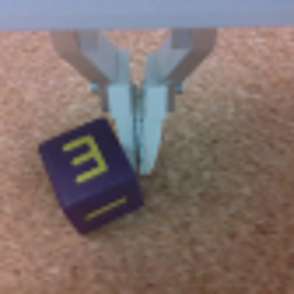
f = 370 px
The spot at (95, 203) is 32 mm above the table.
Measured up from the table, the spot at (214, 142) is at 0 mm.
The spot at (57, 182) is 41 mm above the table.
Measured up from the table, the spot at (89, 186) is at 42 mm.
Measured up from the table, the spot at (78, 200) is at 41 mm.
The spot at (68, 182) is 42 mm above the table.
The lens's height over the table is 175 mm.
